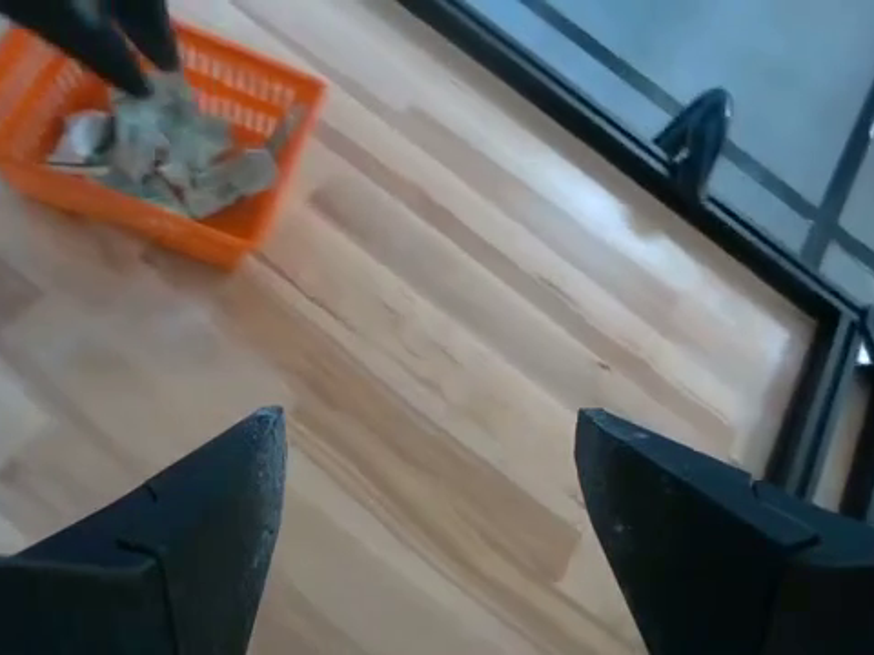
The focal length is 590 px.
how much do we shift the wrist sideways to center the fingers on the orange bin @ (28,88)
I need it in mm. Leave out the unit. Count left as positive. 192
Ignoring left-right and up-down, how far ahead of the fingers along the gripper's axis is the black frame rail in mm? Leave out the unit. 276
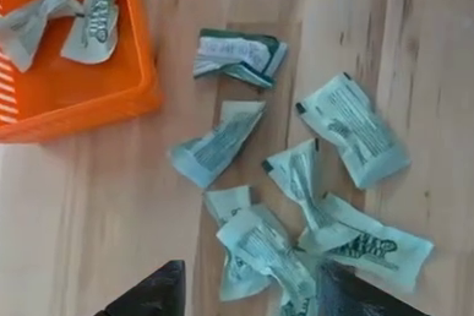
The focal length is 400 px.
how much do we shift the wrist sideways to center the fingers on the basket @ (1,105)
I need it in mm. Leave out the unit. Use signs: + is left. 139
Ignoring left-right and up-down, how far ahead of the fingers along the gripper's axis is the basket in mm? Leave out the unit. 141
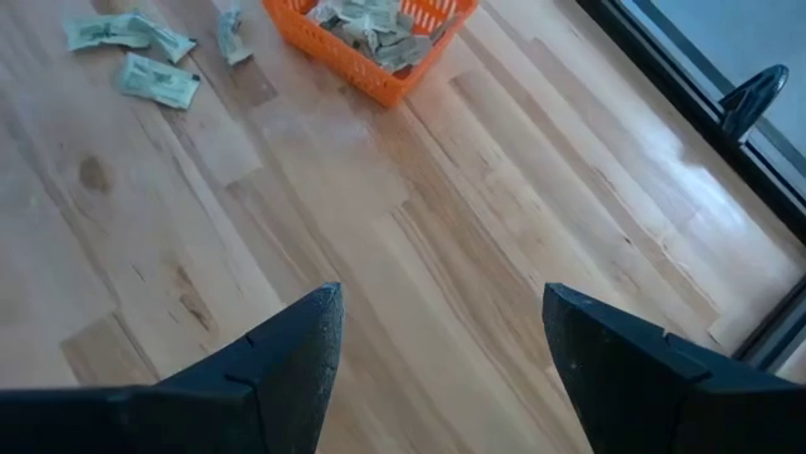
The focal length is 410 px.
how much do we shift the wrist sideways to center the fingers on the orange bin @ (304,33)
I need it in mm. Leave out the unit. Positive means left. 94
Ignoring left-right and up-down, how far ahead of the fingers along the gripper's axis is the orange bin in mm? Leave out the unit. 264
